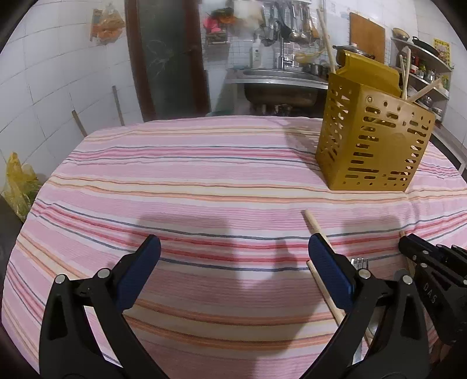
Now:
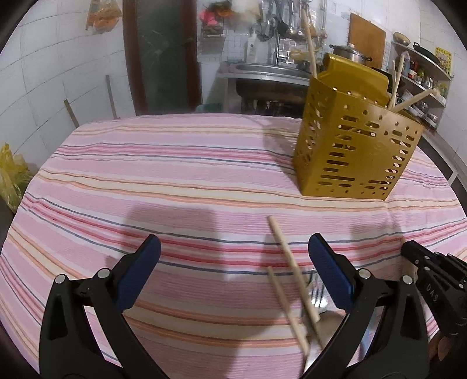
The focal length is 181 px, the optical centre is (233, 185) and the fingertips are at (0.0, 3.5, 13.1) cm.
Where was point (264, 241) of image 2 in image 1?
[297, 235]
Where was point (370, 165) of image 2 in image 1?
[391, 156]
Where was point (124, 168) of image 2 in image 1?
[143, 170]
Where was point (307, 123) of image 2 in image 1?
[330, 118]
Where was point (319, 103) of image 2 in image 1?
[343, 97]
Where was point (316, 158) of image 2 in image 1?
[343, 151]
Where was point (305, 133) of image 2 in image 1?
[328, 129]
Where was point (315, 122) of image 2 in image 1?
[339, 116]
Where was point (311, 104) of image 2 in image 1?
[333, 99]
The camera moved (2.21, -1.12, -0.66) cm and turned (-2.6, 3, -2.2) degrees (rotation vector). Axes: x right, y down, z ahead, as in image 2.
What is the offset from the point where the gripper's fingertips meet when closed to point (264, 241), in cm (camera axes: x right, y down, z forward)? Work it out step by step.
Match in image 1: (297, 235)
Lens distortion: too large to triangulate
Depth by eye ~ 16.4 cm
Right of the camera ~ 3.0 cm
Down from the camera ~ 5.3 cm
From the fingertips = (right, down, depth) - fingertips = (3.0, 5.3, 16.4) - (0.0, 3.5, 13.1) = (3.0, 1.8, 3.3) cm
Would closing now pinch that exact spot? no
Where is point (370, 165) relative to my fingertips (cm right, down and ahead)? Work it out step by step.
Match in image 1: (391, 156)
Lens distortion: too large to triangulate
Depth by eye ~ 16.5 cm
Right of the camera ~ 16.0 cm
Down from the camera ~ -2.4 cm
From the fingertips = (right, down, depth) - fingertips = (16.0, -2.4, 16.5) - (0.0, 3.5, 13.1) = (16.0, -5.9, 3.4) cm
Would closing now pinch that exact spot? no
